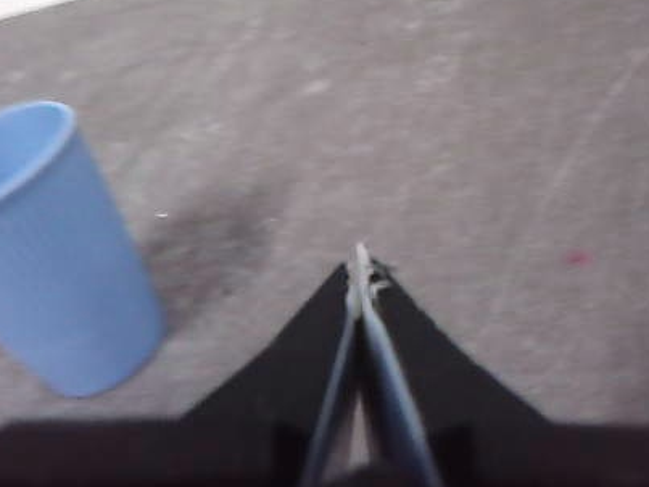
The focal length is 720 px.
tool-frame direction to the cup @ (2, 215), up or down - down
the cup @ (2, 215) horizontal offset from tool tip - left by 123 millimetres
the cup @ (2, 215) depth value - 250 millimetres
